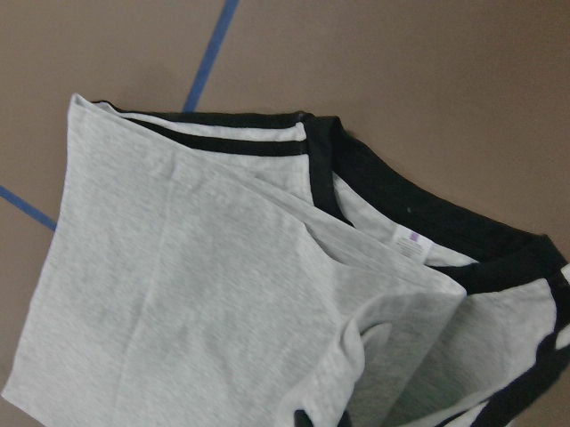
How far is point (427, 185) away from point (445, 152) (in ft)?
0.081

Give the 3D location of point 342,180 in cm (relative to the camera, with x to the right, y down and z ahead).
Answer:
(4.0, -2.3, 29.5)

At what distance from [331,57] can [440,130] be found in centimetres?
9.0

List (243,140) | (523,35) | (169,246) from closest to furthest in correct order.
1. (523,35)
2. (243,140)
3. (169,246)

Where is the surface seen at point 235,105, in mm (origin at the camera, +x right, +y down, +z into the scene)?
(-38, -81, 313)

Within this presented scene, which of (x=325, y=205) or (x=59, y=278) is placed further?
(x=59, y=278)

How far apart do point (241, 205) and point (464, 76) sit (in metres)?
0.179

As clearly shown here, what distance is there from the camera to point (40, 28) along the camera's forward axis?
1.172 ft

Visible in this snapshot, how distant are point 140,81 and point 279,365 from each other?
25.5 centimetres

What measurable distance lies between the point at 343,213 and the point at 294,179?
44mm

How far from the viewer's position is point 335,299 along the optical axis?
304 millimetres

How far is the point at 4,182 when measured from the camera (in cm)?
39.1

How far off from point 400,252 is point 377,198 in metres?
0.041

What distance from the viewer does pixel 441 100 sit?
27.0cm

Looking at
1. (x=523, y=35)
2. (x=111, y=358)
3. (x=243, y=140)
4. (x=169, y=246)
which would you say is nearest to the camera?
(x=523, y=35)

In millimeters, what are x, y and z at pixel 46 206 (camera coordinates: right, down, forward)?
(-221, -5, 380)

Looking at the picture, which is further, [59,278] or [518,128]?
[59,278]

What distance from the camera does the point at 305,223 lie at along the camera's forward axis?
1.006 feet

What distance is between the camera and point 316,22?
28.8 centimetres

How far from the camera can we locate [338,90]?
28.9 cm

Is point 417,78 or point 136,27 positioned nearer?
point 417,78

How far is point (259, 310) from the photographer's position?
32.6 cm

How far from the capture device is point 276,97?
0.303m
